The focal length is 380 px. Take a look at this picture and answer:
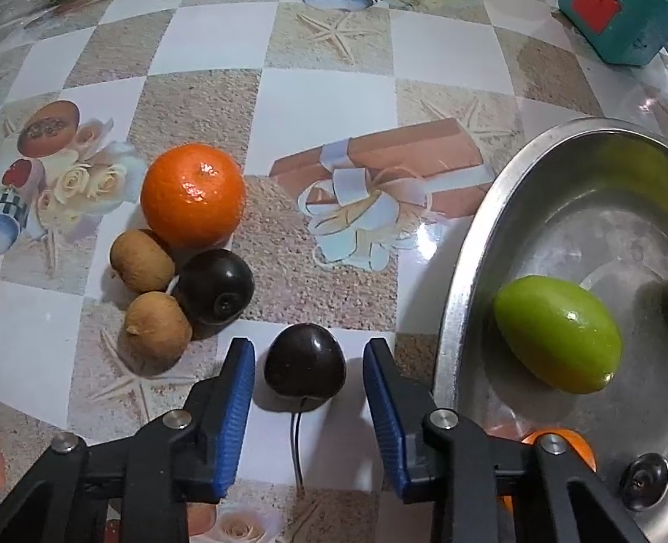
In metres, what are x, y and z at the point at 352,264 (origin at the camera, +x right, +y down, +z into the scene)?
(0.007, -0.003, 0.147)

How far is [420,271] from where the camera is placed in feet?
0.480

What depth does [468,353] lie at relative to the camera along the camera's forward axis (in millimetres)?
125

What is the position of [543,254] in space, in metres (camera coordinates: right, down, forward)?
(0.093, -0.006, 0.147)

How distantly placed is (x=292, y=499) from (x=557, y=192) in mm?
166

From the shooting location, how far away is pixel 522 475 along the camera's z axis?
0.068 meters

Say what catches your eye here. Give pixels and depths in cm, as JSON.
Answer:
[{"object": "metal bowl", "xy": [478, 224], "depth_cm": 11.8}, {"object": "tabletop", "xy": [325, 100], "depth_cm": 16.5}, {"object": "dark cherry", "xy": [305, 365], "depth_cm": 11.8}]

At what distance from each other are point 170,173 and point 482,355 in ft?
0.435

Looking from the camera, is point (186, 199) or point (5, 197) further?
point (5, 197)

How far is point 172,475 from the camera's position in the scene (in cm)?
6.2

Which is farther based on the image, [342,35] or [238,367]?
[342,35]

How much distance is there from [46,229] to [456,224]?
0.195 metres

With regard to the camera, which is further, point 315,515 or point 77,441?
point 315,515

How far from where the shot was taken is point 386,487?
0.409ft

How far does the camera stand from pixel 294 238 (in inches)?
5.86

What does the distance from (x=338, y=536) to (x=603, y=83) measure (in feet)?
0.966

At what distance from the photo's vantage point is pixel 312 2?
0.608ft

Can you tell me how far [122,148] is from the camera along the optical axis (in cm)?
15.9
